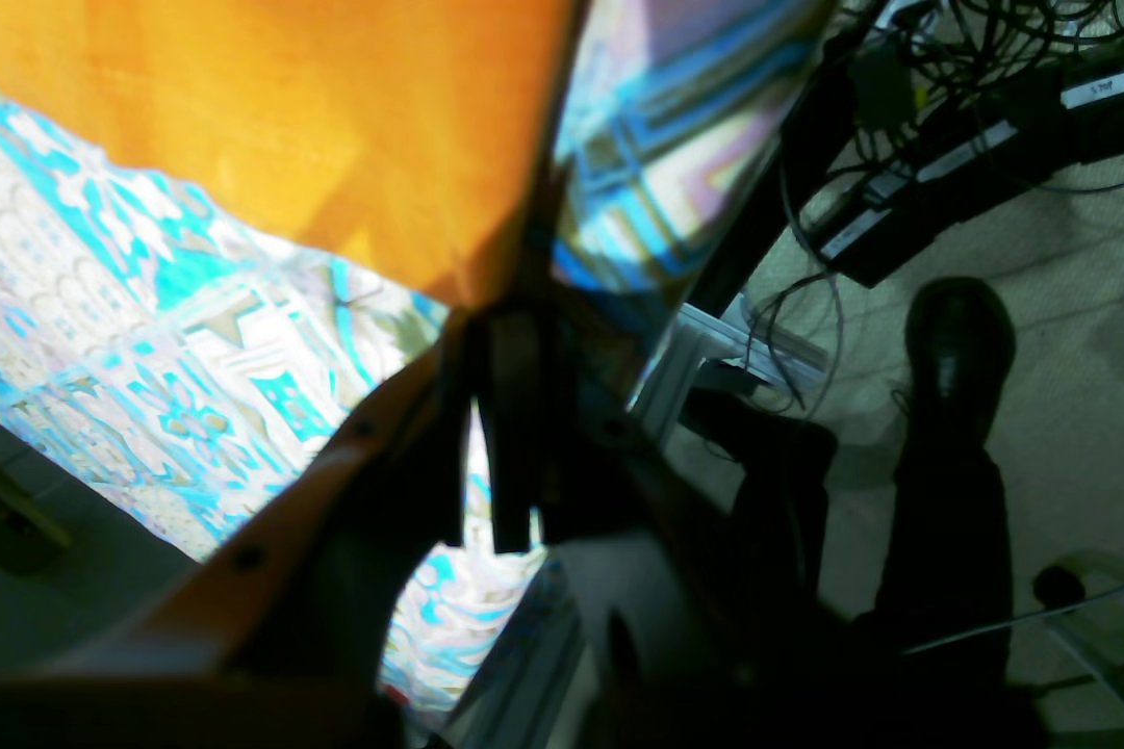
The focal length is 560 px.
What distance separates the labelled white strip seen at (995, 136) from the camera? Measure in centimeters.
About 59.4 centimeters
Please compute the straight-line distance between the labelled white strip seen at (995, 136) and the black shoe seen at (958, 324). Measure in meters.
About 0.254 meters
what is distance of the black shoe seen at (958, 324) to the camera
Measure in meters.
About 0.747 meters
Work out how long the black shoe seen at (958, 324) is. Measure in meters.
About 0.227 meters
